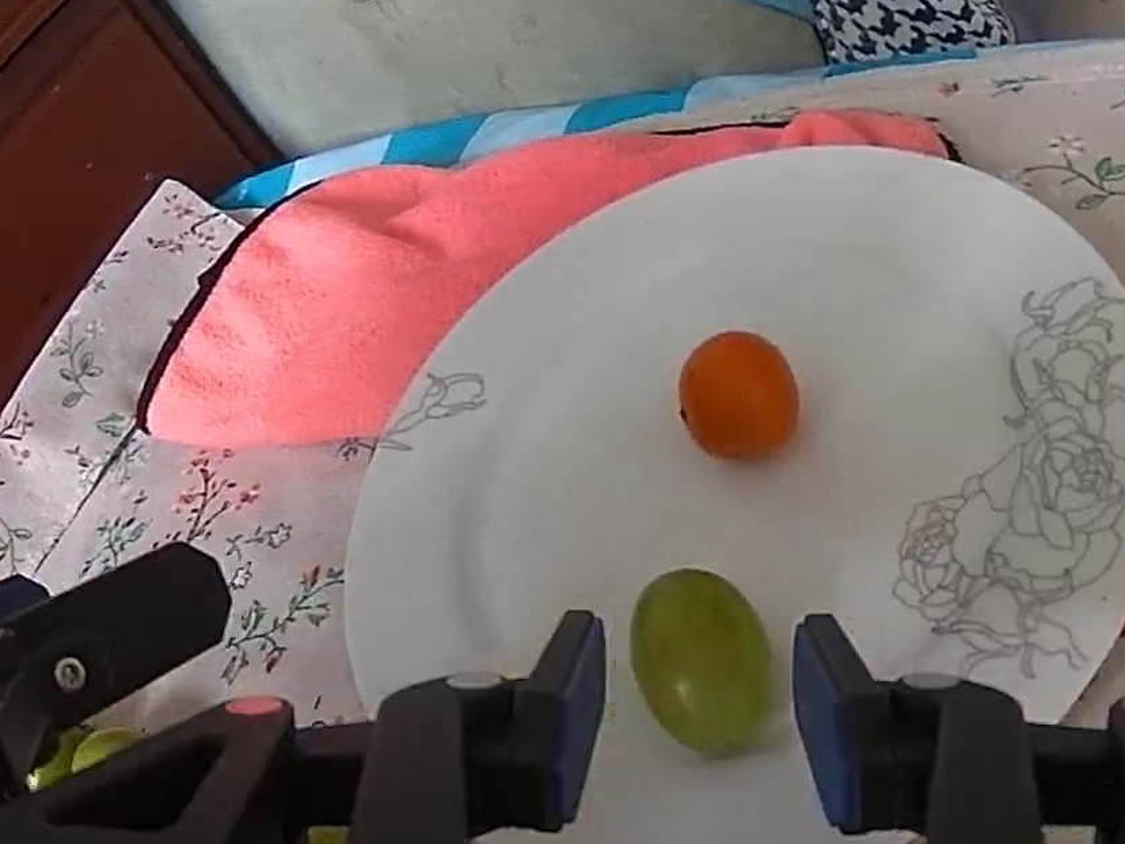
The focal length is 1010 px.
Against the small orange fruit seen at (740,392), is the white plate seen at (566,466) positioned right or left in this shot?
left
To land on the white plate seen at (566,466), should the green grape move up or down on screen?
up
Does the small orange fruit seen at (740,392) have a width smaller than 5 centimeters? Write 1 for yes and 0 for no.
1
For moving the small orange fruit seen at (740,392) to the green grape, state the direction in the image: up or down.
down
